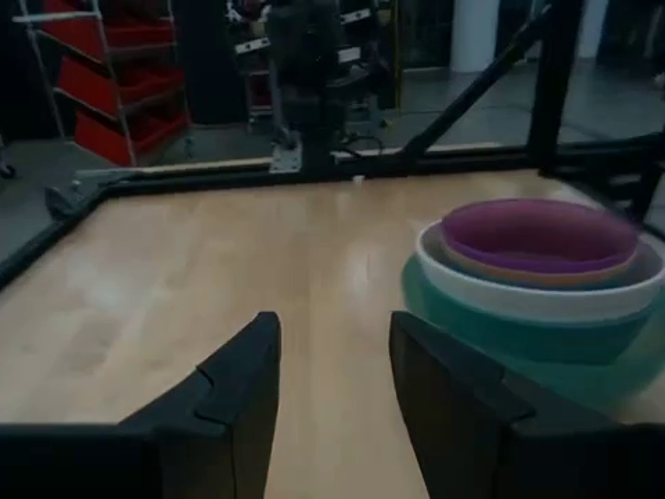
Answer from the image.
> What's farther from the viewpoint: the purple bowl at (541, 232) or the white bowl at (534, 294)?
purple bowl
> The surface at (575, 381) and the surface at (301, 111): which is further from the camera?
surface at (301, 111)
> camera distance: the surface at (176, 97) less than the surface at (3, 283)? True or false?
false
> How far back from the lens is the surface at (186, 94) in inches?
143.0
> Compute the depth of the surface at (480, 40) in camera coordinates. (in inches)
194.7
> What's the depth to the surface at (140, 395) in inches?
12.8
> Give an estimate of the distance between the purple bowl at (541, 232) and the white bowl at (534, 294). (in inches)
4.6
